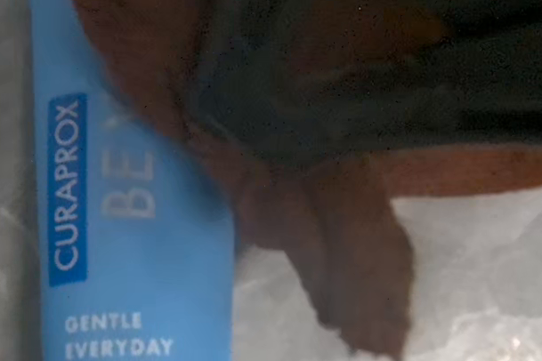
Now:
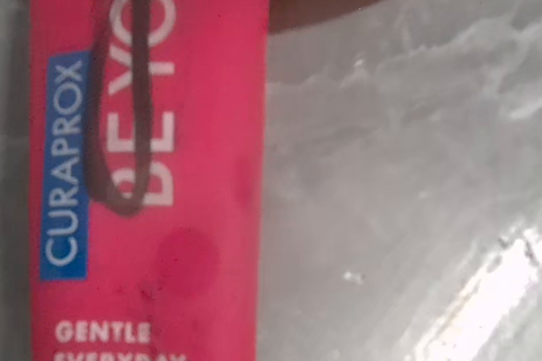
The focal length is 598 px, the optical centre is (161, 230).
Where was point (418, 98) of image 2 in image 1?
out of view
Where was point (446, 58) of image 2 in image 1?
out of view
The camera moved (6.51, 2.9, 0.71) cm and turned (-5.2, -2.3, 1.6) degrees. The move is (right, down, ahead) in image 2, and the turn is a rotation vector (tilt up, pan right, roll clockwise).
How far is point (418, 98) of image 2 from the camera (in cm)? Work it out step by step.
Match in image 1: out of view, so can't triangulate
Depth ~ 10.9 cm
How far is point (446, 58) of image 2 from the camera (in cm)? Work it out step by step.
Match in image 1: out of view, so can't triangulate
Depth ~ 10.9 cm
